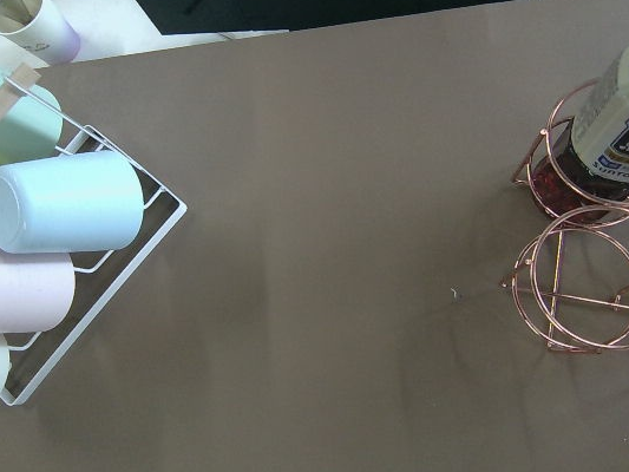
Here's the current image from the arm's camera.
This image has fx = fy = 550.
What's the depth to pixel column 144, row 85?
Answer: 53.7 centimetres
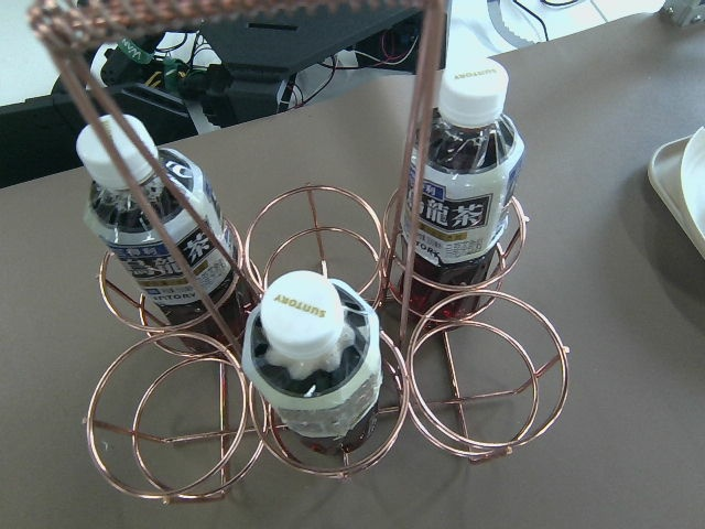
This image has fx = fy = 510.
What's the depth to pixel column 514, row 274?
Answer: 42.5 centimetres
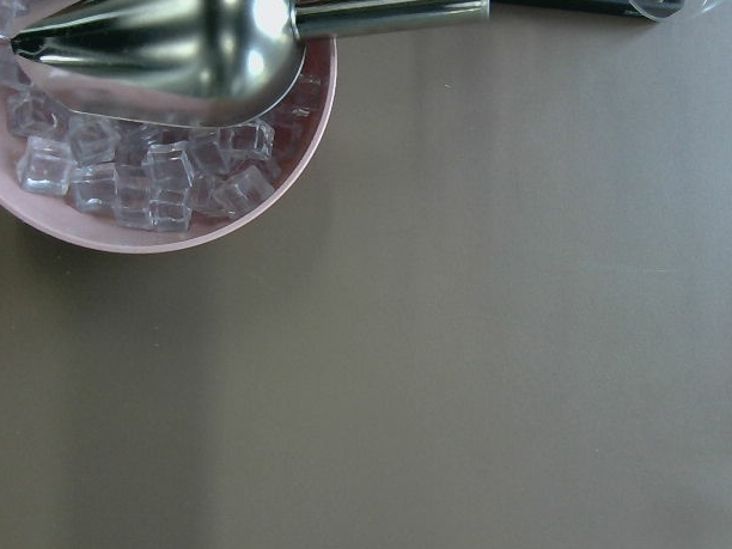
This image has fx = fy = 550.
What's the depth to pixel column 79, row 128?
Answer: 30.5 centimetres
